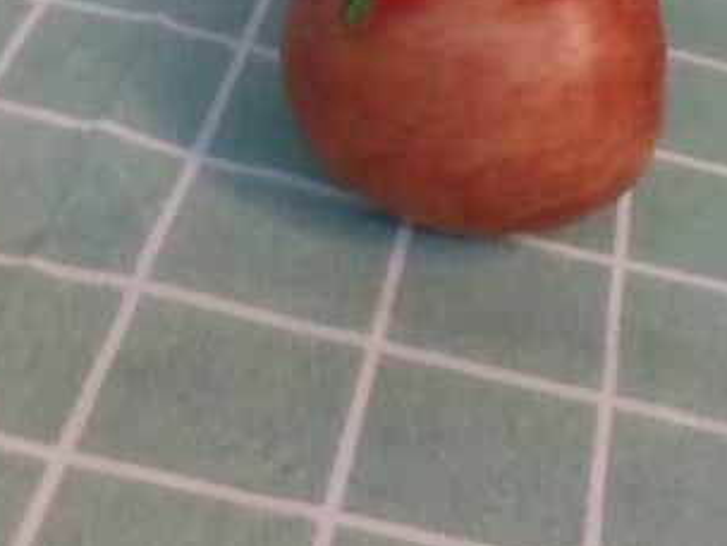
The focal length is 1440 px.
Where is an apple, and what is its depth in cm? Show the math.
Pixel: (474, 46)
Edge pixels: (279, 58), (663, 22)
Size in the image = sqrt((663 - 279)^2 + (58 - 22)^2) = 386 px
Actual size: about 8.4 cm
Distance = focal length * actual size / size in the image = 1440 * 8.4 / 386 = 31.3 cm
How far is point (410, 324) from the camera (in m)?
0.321
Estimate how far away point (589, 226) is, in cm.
35.2
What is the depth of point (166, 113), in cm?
34.8
